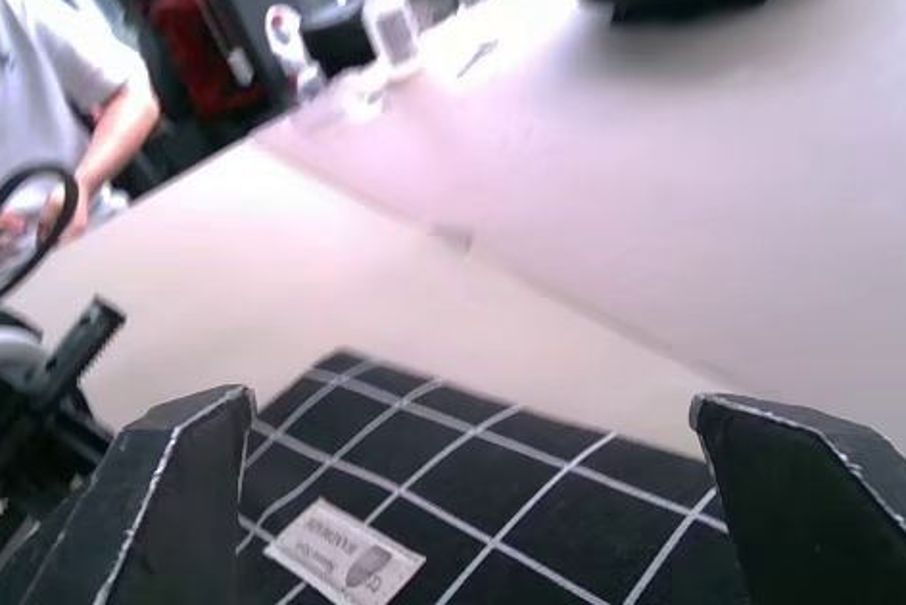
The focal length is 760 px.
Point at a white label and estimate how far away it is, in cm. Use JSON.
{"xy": [352, 563], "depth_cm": 24.8}
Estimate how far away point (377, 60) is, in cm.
78.8
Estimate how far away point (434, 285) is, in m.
0.376
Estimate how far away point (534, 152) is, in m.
0.448
